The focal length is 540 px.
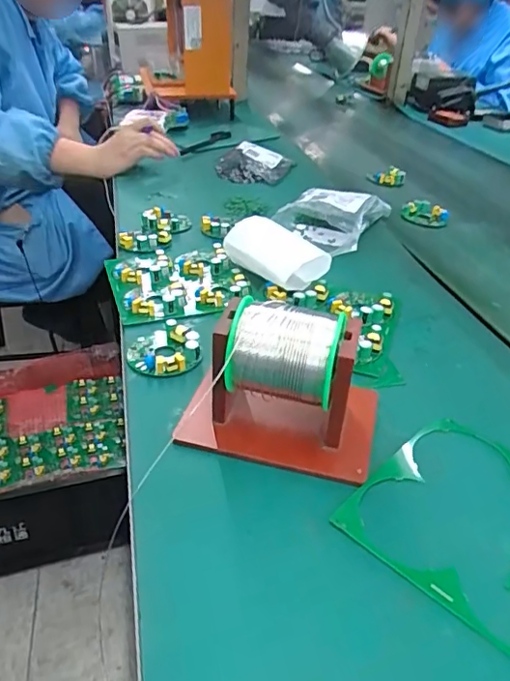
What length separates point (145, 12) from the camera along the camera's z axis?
4.392 feet

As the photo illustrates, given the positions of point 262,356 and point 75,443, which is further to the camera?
point 75,443

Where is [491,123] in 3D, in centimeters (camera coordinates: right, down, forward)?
(55.6, -51.1, 126.1)

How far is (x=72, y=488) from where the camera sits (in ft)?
3.32

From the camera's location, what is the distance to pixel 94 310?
1594 mm

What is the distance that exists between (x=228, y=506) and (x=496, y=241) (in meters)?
0.54

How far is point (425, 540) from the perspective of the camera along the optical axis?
325 millimetres

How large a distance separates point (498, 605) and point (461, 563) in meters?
0.03

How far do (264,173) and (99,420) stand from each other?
660mm

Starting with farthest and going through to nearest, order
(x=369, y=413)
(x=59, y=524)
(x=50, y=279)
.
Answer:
(x=50, y=279)
(x=59, y=524)
(x=369, y=413)

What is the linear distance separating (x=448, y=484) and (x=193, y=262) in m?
0.36

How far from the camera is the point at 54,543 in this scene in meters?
1.08

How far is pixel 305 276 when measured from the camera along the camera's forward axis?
545 millimetres

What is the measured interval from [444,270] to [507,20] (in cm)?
132.7

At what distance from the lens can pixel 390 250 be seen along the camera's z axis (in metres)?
0.69

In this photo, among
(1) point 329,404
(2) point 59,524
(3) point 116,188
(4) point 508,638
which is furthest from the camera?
(2) point 59,524

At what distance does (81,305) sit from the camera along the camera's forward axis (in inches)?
61.68

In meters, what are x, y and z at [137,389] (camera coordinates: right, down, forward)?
(-0.097, 0.040, 0.444)

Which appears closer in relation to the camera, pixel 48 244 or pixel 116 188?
pixel 116 188

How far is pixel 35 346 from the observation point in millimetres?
1659

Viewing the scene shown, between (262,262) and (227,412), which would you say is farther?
(262,262)

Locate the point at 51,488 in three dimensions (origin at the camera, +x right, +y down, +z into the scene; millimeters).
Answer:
(-378, 275, 994)

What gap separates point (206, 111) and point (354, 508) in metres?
1.03
